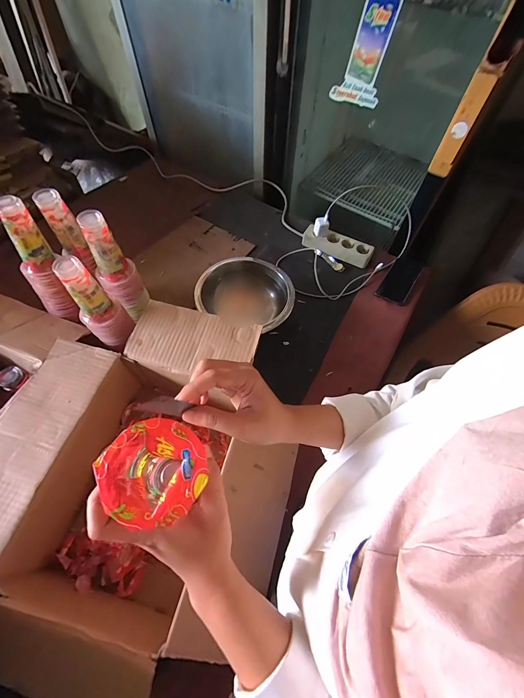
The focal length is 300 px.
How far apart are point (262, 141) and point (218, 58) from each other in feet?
0.773

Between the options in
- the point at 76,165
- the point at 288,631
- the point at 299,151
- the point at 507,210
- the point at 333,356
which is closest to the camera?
the point at 288,631

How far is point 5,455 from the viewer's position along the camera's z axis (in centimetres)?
43.3

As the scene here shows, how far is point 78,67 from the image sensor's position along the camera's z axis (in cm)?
153.9

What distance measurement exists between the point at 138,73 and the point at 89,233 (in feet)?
2.876

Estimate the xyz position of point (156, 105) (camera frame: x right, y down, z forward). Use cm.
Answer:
(-36.9, -85.0, 103.7)

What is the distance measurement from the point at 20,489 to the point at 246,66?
1.057 metres

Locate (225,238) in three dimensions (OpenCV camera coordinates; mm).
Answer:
(-109, -330, 884)

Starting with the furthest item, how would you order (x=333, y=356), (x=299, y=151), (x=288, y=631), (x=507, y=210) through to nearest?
(x=507, y=210) → (x=299, y=151) → (x=333, y=356) → (x=288, y=631)

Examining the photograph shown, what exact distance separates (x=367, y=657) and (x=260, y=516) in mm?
284

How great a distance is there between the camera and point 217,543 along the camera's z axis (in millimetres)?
233

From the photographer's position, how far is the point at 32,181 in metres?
0.877

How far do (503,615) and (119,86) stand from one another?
2.224 metres

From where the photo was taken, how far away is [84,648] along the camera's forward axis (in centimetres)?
34.7

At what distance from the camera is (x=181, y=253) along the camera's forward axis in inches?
31.94

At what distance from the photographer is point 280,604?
312 millimetres

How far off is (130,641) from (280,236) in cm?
90.6

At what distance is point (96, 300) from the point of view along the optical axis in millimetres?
501

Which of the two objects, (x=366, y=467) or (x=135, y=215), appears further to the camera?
(x=135, y=215)

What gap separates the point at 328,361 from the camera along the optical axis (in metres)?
0.684

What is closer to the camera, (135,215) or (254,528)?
(254,528)

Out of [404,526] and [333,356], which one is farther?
[333,356]

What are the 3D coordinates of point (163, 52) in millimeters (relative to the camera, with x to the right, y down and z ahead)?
(-302, -906, 906)
